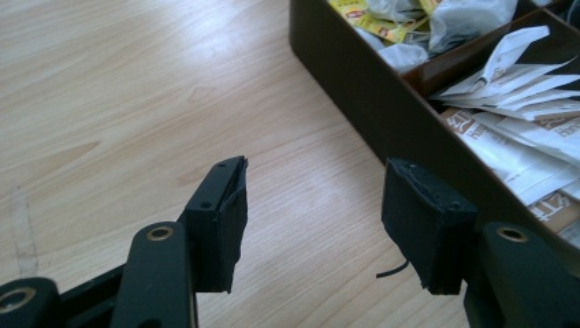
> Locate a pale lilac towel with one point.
I can't tell, because I don't see any pale lilac towel.
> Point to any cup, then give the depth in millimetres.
I can't spot any cup.
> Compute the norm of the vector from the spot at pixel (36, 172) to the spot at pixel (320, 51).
Looks like 196mm.
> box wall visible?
yes
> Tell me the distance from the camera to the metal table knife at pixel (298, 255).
I'd need a view that shows the metal table knife, and this one doesn't.
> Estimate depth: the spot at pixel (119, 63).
I'd say 225mm.
